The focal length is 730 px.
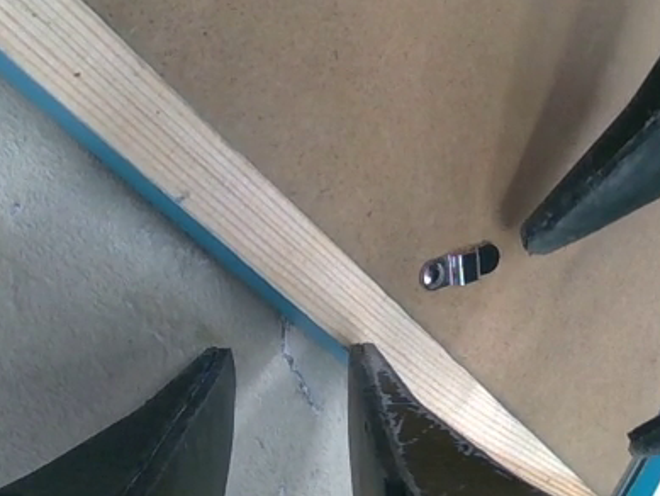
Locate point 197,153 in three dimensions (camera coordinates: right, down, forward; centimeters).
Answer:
(-2.3, -1.6, 12.8)

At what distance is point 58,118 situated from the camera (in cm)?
12.2

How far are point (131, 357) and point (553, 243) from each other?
96mm

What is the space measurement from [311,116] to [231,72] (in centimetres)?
1.9

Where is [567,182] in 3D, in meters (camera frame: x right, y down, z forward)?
(0.050, -0.014, 0.154)

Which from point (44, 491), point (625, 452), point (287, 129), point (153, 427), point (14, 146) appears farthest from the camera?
point (625, 452)

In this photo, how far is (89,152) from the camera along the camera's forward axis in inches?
5.27

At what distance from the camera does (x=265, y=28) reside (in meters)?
0.141

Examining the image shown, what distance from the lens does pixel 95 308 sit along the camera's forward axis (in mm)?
139

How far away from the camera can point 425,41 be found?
162 millimetres

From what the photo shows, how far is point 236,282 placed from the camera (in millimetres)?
154

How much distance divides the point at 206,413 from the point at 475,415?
0.091m

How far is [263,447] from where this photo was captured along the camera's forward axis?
0.165 metres

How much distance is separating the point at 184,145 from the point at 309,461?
0.086 meters

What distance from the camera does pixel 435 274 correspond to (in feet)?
0.572

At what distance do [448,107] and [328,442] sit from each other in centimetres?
8.4

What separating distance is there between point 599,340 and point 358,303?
0.316 feet

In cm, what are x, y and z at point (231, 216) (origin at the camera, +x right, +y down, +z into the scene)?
(-1.8, -0.6, 13.3)

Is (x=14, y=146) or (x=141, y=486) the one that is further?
(x=14, y=146)

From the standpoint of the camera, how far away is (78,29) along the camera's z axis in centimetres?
11.6

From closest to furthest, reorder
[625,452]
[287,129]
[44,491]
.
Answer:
[44,491] → [287,129] → [625,452]

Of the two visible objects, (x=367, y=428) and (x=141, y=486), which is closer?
(x=141, y=486)

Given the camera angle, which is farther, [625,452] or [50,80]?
[625,452]
